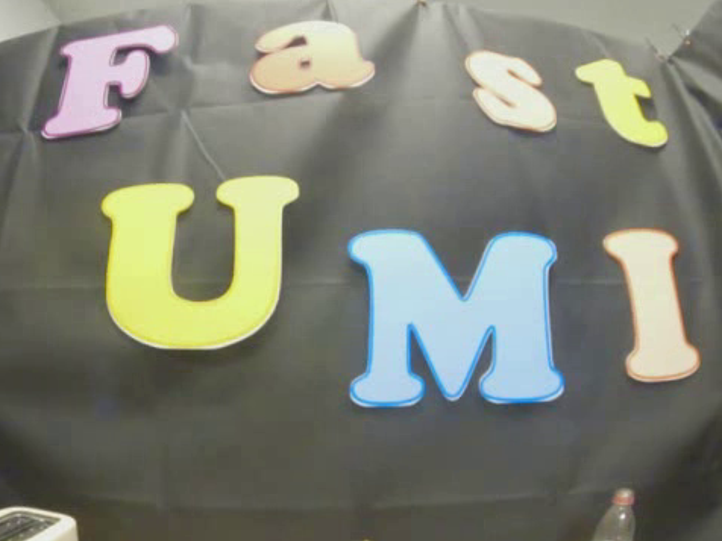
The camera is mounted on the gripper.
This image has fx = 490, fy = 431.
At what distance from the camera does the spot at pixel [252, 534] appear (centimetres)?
About 65.9 centimetres
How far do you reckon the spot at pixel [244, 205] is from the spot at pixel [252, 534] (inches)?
About 25.2 inches
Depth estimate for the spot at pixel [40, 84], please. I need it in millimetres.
About 905 millimetres
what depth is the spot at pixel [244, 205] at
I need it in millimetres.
About 836 millimetres
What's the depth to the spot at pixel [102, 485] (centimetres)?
About 65.2 centimetres
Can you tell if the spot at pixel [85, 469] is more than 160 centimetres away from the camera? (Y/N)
N
